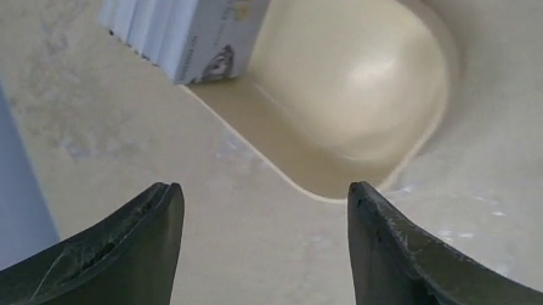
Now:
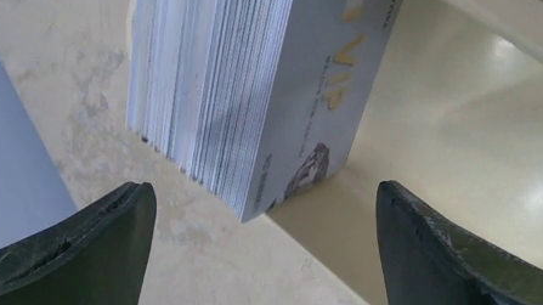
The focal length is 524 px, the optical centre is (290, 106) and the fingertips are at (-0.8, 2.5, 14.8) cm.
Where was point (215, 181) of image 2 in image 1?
[158, 53]
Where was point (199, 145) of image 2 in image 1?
[150, 27]
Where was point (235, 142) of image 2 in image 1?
[175, 23]
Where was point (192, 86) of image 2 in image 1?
out of view
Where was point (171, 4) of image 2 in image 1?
out of view
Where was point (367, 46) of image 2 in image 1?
out of view
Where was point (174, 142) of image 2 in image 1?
[133, 29]
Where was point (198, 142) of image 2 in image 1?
[151, 24]
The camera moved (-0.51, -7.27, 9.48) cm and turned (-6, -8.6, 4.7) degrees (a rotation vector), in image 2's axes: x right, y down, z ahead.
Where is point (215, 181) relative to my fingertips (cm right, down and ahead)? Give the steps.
In image 1: (158, 53)
Lens distortion: small
With the camera's turn undone = (158, 53) rotated by (6, 8.6, -4.7) degrees = (232, 7)
Shift in y = 7 − 181 = -174 px
Pixels from centre = 7 − 106 = -99 px
Depth = (focal length × move down − pixels from centre × move ahead) ÷ shift = (524 × (-7.27) − (-99) × 9.48) ÷ (-174) = (-3809.48 − (-938.52)) ÷ (-174) = -2870.96 ÷ (-174) = 16.5 cm
Right of the camera = (x − centre x) × depth ÷ focal length = (215 − 290) × 16.5 ÷ 524 = -2.4 cm
Down from the camera = (y − centre y) × depth ÷ focal length = (181 − 106) × 16.5 ÷ 524 = 2.4 cm
Offset = (right, down, depth) − fingertips = (-2.4, 2.4, 16.5) − (-0.8, 2.5, 14.8) = (-1.6, -0.1, 1.7) cm
Between the fingers? maybe
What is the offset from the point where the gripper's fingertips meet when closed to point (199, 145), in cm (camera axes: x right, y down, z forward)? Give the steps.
In image 1: (150, 27)
Lens distortion: small
With the camera's turn undone = (150, 27) rotated by (6, 8.6, -4.7) degrees = (222, -19)
Shift in y = -19 − 145 = -164 px
Pixels from centre = -19 − 106 = -125 px
Depth = (focal length × move down − pixels from centre × move ahead) ÷ shift = (524 × (-7.27) − (-125) × 9.48) ÷ (-164) = (-3809.48 − (-1185)) ÷ (-164) = -2624.48 ÷ (-164) = 16.0 cm
Right of the camera = (x − centre x) × depth ÷ focal length = (199 − 290) × 16.0 ÷ 524 = -2.8 cm
Down from the camera = (y − centre y) × depth ÷ focal length = (145 − 106) × 16.0 ÷ 524 = 1.2 cm
Offset = (right, down, depth) − fingertips = (-2.8, 1.2, 16.0) − (-0.8, 2.5, 14.8) = (-2.0, -1.3, 1.2) cm
Between the fingers? no
